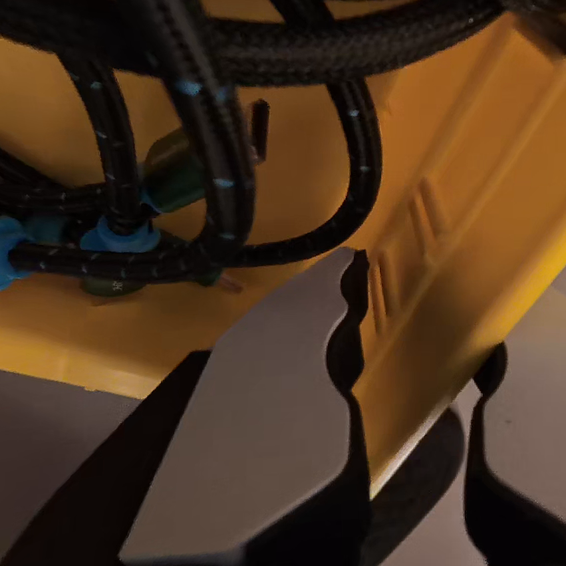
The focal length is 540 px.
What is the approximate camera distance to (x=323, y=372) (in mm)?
91

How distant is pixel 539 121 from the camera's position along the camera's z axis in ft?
0.287

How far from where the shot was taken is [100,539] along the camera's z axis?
0.073m

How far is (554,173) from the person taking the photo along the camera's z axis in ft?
0.262

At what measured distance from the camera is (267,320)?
0.107 meters

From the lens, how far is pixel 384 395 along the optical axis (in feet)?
0.411

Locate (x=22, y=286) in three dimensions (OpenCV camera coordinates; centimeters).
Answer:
(-7.2, 0.1, 18.6)

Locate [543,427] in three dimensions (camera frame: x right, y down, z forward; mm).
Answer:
(39, 22, 72)

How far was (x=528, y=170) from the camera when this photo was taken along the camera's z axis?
0.087 meters

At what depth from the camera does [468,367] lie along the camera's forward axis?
0.318 ft

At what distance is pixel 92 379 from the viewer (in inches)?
7.19

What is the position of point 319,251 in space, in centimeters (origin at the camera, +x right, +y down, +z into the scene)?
(1.2, -0.8, 14.2)
